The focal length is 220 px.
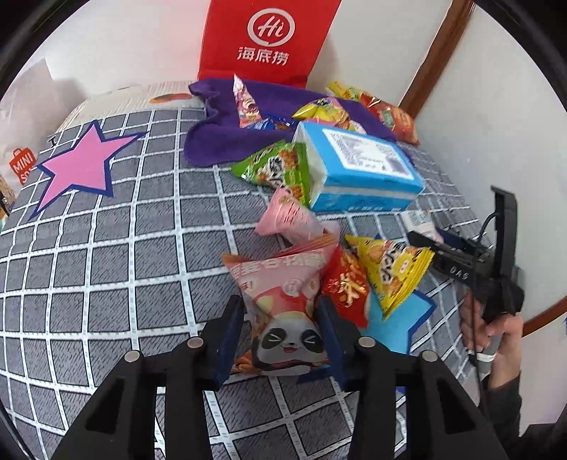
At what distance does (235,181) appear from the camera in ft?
0.700

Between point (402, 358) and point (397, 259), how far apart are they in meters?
0.104

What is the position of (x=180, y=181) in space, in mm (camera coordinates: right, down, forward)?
(-99, -64, 195)

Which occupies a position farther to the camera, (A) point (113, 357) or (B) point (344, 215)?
(B) point (344, 215)

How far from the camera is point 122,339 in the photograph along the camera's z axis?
11.0cm

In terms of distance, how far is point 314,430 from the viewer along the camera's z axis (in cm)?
11.0

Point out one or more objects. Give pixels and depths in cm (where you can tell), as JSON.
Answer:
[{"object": "grey grid-patterned bedsheet", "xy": [106, 255], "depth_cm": 13.6}, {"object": "pink star", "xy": [76, 166]}, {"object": "panda snack bag", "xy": [283, 318], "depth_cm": 10.0}]

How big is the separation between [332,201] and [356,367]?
0.171 metres

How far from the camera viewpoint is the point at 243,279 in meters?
0.113

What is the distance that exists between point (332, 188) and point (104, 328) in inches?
8.76

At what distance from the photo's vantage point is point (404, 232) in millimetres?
250

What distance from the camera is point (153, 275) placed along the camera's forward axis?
0.143 m

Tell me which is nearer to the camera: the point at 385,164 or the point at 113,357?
the point at 113,357

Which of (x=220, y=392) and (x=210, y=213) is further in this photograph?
(x=210, y=213)

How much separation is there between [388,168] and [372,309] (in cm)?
15.1

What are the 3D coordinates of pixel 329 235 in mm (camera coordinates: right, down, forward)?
(34, -7, 144)

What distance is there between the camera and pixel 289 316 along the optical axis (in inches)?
3.97

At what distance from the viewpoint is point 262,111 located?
0.310 metres
